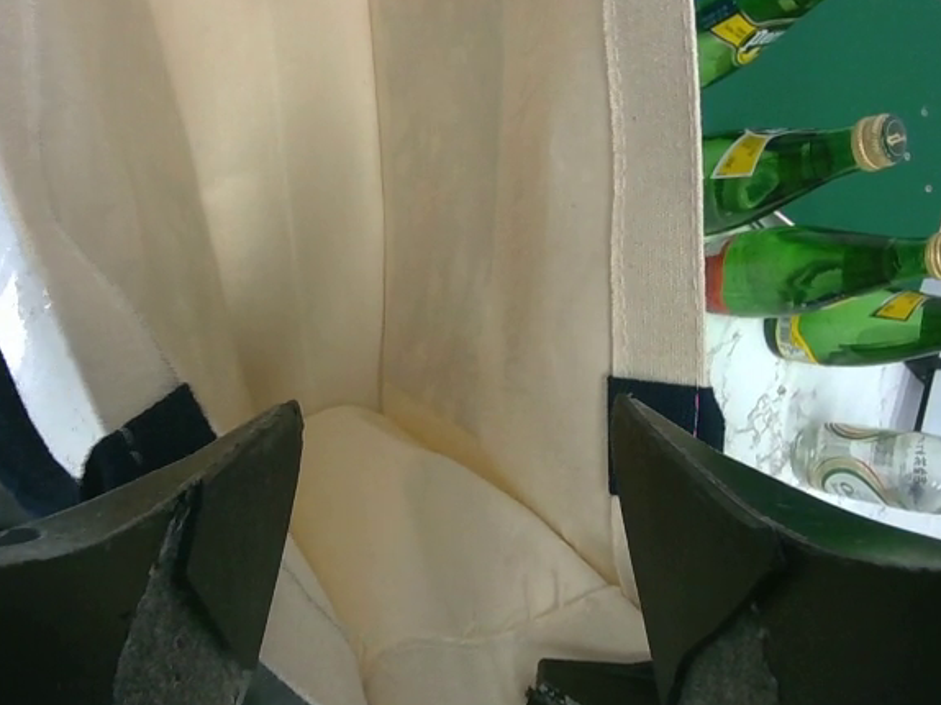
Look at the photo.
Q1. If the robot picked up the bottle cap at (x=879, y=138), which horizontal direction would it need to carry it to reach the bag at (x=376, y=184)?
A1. left

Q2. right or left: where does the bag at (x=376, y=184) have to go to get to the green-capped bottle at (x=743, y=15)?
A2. right

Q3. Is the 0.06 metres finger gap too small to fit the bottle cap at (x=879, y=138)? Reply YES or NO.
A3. NO

